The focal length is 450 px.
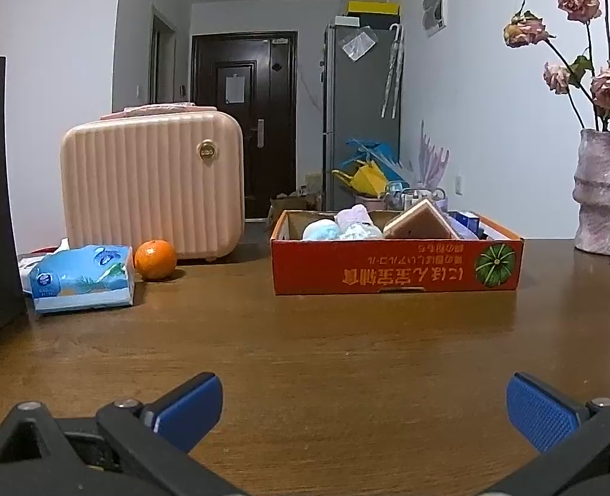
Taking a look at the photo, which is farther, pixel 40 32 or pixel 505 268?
pixel 40 32

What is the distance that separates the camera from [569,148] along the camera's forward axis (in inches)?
44.74

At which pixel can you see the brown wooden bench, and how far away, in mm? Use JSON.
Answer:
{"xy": [369, 344], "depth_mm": 417}

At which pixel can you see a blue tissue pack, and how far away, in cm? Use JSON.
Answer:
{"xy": [83, 277], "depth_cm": 49.9}

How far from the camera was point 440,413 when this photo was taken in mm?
301

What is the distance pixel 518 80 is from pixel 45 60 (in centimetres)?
284.0

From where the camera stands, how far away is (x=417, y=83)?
270.1 cm

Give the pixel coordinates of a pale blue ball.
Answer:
(319, 230)

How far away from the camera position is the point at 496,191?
5.467 feet

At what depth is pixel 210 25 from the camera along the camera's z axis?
4.503m

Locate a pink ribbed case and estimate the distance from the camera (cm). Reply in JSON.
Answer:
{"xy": [153, 180], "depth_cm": 66.1}

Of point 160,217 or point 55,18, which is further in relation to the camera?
point 55,18

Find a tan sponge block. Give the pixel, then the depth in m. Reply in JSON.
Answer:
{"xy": [421, 222], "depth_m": 0.531}

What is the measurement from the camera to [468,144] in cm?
194.0

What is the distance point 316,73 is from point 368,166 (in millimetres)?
2364

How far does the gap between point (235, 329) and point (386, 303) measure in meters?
0.179

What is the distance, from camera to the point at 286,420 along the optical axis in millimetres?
306

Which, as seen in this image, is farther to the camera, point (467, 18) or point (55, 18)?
point (55, 18)

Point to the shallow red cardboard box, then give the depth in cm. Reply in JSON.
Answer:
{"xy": [397, 267], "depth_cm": 54.2}

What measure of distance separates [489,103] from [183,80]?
3.685 metres

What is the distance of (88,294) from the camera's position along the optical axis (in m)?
0.502

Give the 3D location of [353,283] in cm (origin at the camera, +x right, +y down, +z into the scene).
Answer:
(6.0, 4.4, 55.0)

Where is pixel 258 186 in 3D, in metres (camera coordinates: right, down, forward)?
(-0.539, -0.696, 5.041)
